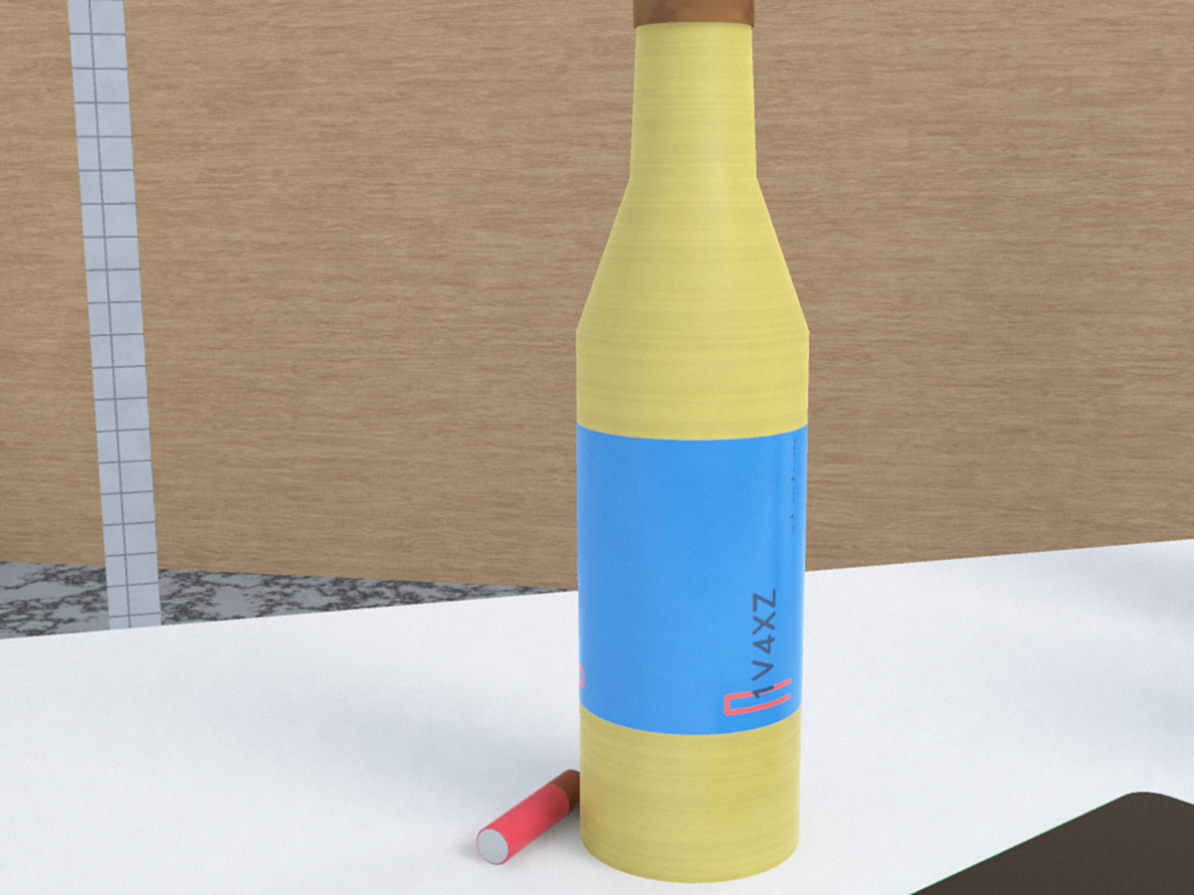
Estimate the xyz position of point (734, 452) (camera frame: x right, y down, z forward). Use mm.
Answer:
(33, 1, 365)

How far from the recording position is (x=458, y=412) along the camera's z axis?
3.473 m

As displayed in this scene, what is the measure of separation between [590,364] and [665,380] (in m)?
0.023

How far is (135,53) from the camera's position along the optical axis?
346.6 centimetres

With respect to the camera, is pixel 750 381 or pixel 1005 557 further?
pixel 1005 557

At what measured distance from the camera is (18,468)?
12.198 ft

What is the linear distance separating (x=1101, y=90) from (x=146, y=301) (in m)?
2.190

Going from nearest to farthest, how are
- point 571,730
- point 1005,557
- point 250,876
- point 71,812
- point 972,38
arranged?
point 250,876 → point 71,812 → point 571,730 → point 1005,557 → point 972,38

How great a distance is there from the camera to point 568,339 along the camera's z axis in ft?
11.128

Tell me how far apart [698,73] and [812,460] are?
3009 millimetres

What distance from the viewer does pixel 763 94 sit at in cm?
321.4

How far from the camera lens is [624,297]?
14.48 inches

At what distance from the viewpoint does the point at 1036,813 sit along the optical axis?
42.5 cm

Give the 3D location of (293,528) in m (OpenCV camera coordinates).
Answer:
(-0.727, 0.194, 3.605)

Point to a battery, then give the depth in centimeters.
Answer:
(529, 818), 40.3 centimeters

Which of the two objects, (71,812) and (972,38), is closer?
(71,812)

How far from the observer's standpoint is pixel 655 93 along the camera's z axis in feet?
1.204

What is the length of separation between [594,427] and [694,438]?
28 mm
